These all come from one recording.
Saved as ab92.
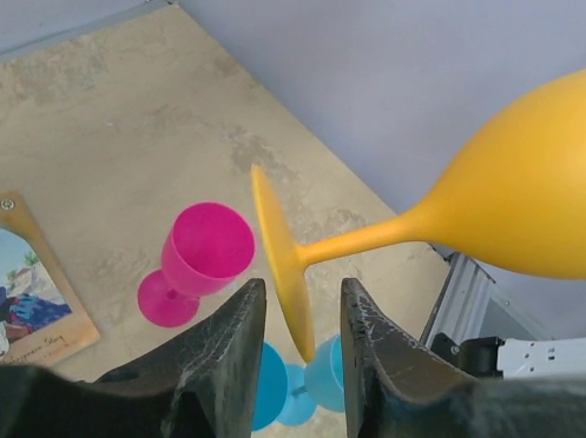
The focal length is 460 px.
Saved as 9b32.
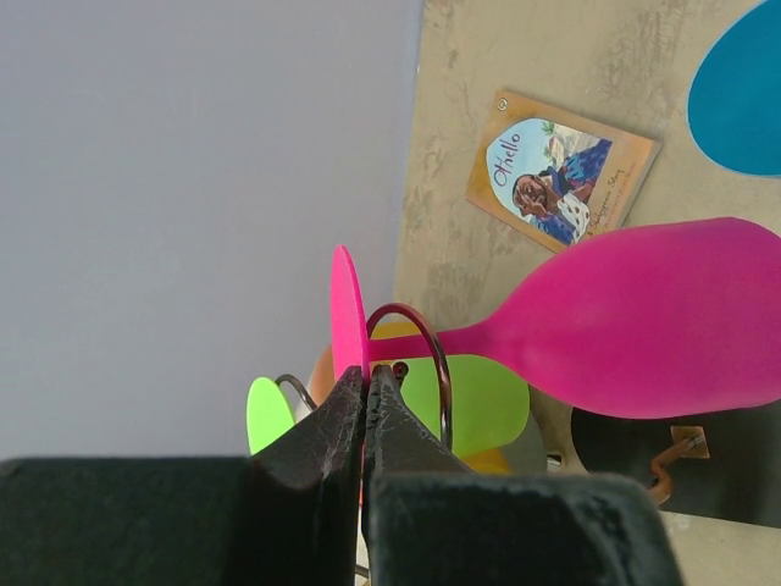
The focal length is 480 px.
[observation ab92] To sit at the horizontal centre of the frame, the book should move right.
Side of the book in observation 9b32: right.
